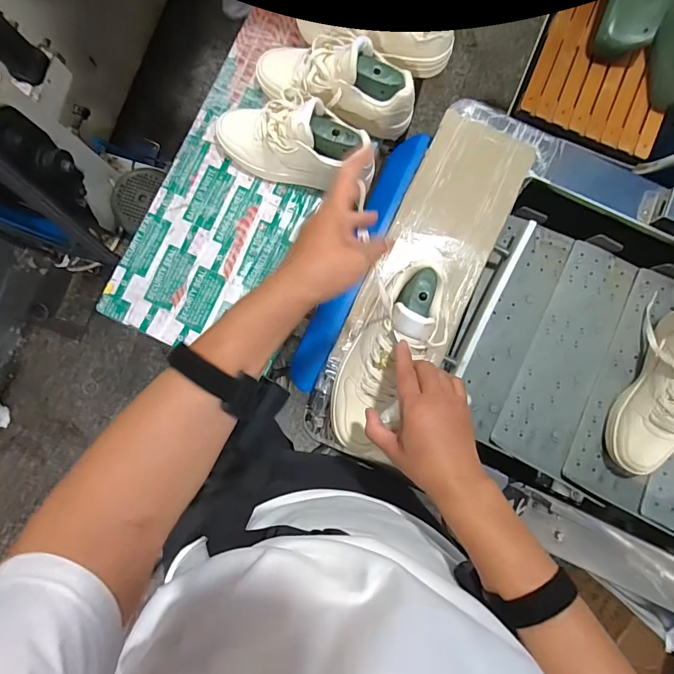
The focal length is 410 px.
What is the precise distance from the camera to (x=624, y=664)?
312 mm

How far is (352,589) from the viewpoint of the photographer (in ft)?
0.98

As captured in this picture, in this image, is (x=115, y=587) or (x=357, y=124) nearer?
(x=115, y=587)

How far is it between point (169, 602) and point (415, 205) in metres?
0.60

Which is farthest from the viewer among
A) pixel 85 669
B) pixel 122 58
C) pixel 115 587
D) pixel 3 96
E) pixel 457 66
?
pixel 457 66

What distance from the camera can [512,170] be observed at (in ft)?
2.11

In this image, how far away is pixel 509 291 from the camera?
2.283 feet

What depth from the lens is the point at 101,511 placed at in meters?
0.28

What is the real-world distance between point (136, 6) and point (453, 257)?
132.6 centimetres

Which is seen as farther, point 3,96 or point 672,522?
point 3,96

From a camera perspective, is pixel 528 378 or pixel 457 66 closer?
pixel 528 378

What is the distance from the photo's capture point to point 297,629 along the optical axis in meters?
0.28

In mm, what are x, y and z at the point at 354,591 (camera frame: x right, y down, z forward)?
(13, 186, 297)

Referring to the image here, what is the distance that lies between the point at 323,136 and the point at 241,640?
0.60 m

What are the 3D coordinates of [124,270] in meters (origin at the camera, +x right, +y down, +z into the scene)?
(-0.374, -0.117, 0.715)

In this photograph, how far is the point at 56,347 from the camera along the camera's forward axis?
1391 millimetres

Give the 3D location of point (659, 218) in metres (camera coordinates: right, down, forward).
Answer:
(0.495, -0.182, 0.623)

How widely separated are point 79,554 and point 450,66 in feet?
5.64

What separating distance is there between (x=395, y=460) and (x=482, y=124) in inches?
21.35

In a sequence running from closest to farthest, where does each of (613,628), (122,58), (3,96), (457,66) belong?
(3,96) < (613,628) < (122,58) < (457,66)

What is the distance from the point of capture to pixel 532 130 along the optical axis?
64.7cm

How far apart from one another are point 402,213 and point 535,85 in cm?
42.9

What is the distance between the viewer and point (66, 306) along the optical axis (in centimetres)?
141.8
